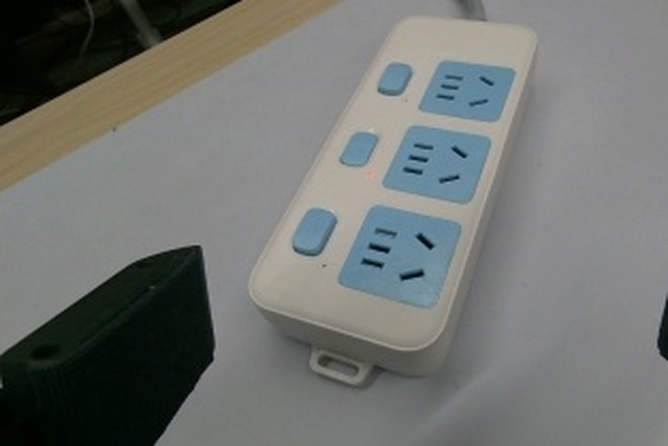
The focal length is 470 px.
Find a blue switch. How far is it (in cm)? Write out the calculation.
Pixel: (314, 231)
Opposite edges: (302, 253), (324, 209)
Size in pixels = √((324 − 302)² + (253 − 209)²) = 49 px
True size ≈ 1.8 cm
Distance from the camera = focal length × true size / size in pixels = 470 × 1.8 / 49 = 17.3 cm
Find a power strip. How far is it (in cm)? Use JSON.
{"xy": [398, 193], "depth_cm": 17.2}
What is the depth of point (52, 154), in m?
0.29
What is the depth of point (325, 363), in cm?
16.8
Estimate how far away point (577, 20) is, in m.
0.26
